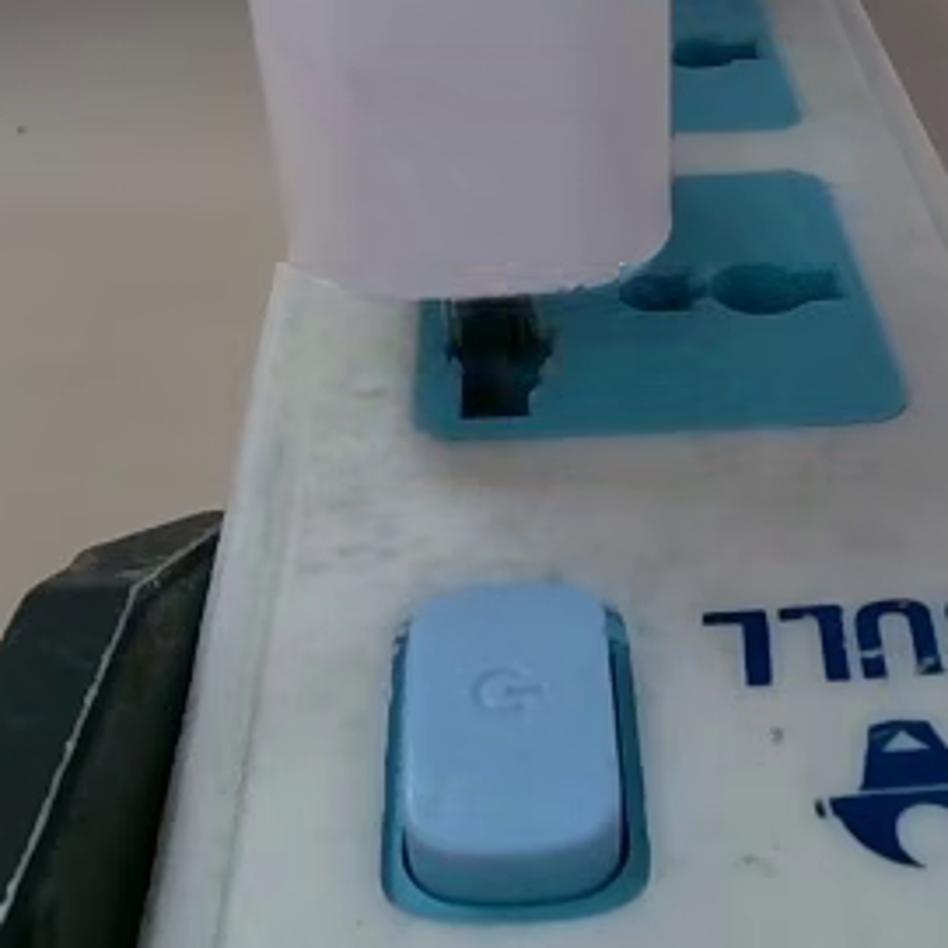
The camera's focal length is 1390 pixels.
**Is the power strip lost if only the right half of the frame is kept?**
No.

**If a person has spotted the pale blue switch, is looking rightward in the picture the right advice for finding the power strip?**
Yes.

